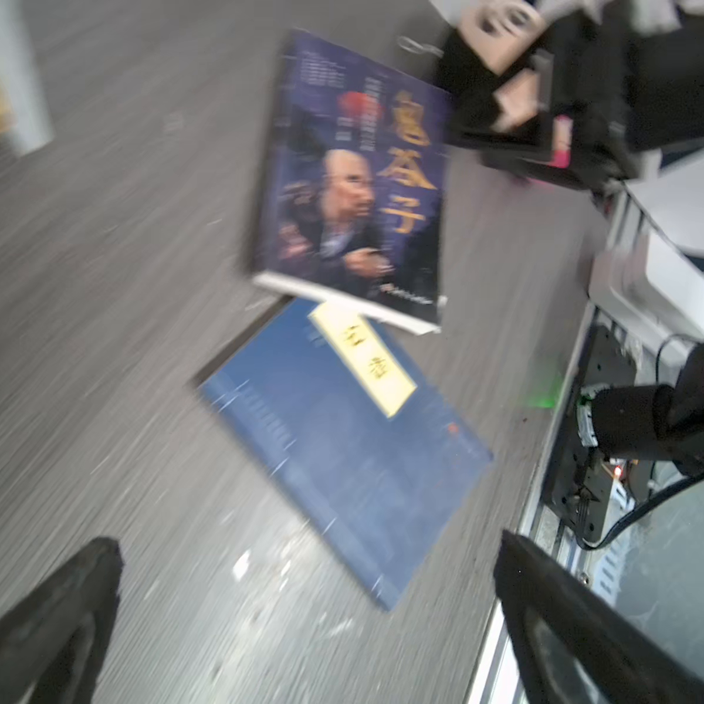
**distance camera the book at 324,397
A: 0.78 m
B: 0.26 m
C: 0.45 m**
B

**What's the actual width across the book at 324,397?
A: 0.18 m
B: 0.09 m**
A

